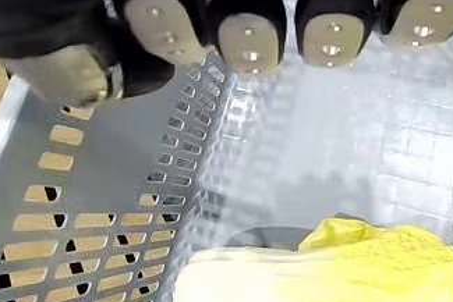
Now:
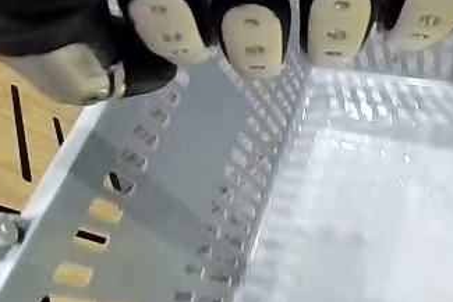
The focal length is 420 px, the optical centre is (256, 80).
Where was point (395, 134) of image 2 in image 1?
hidden
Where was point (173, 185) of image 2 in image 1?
hidden
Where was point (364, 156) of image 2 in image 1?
hidden
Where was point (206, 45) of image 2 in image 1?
on the gripper
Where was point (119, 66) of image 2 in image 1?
on the gripper
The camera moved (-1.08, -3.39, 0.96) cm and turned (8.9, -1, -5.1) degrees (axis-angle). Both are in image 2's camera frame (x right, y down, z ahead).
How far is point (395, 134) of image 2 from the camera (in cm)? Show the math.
Match in image 1: hidden, so can't triangulate
Estimated depth ≈ 34.4 cm
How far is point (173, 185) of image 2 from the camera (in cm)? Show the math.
Match in image 1: hidden, so can't triangulate
Estimated depth ≈ 24.1 cm
